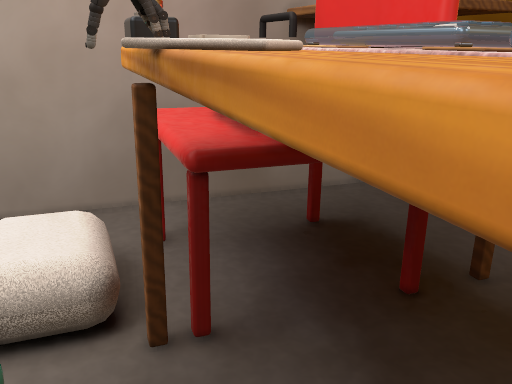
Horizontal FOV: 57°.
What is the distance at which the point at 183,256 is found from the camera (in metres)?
1.771

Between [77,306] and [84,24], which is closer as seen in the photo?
[77,306]

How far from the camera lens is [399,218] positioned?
2.198m

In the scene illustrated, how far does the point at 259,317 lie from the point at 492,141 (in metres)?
1.310

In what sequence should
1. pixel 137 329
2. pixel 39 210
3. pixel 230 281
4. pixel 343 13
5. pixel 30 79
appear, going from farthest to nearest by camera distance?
1. pixel 39 210
2. pixel 30 79
3. pixel 343 13
4. pixel 230 281
5. pixel 137 329

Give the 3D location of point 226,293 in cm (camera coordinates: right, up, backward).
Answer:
(-9.5, -32.7, -151.3)

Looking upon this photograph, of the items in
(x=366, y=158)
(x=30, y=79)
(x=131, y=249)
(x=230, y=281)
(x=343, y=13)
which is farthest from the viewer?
(x=30, y=79)

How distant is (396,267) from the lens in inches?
67.31

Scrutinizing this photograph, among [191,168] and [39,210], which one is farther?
[39,210]

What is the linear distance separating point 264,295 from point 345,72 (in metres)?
1.356

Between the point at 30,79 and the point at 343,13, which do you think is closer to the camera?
the point at 343,13

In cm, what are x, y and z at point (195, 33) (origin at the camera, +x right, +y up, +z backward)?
(-28.3, 74.1, -219.2)

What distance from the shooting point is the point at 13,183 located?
2097 millimetres

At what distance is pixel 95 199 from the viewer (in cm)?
224.7

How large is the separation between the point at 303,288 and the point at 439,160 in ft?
4.730

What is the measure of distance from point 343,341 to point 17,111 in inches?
64.98

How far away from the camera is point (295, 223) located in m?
2.117

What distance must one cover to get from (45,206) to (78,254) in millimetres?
1036

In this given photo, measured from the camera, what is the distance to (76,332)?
1.298 m

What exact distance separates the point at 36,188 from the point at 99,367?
123.9 cm

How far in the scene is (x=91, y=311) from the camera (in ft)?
4.063

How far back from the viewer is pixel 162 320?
1.221 meters

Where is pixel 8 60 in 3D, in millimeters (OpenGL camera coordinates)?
(-1032, 548, -1955)
